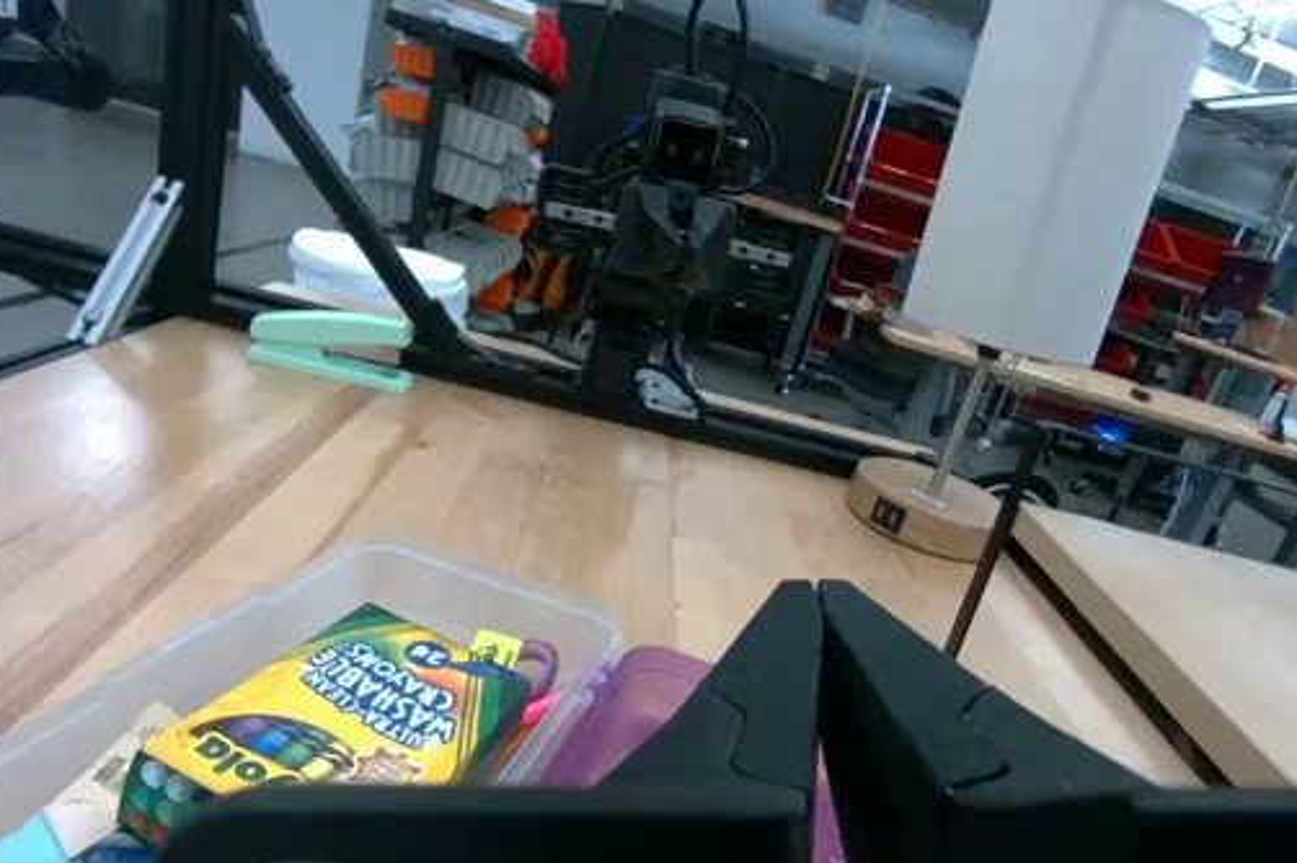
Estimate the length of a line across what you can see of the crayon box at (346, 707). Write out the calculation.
Actual size ~ 11.5 cm
Edge pixels: (141, 750), (516, 672)
Size in the image = sqrt((516 - 141)**2 + (750 - 672)**2) = 383 px
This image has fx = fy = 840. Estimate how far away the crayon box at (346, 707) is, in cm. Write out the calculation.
Depth = focal length * actual size / size in the image = 840 * 11.5 / 383 = 25.2 cm
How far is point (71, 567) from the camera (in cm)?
36.0
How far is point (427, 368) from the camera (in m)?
0.71
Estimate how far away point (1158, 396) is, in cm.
285.7
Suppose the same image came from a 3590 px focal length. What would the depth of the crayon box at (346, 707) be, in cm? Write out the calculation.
Depth = focal length * actual size / size in the image = 3590 * 11.5 / 383 = 107.8 cm
